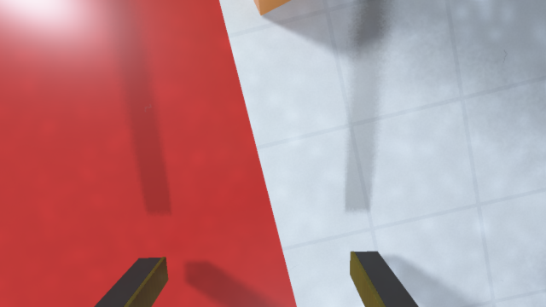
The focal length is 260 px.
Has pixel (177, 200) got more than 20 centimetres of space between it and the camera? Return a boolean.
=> False
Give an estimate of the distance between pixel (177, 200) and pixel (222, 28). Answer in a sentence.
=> The 3D distance between pixel (177, 200) and pixel (222, 28) comes to 8.9 centimetres.
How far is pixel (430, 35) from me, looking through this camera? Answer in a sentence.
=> The depth of pixel (430, 35) is 12.3 centimetres.
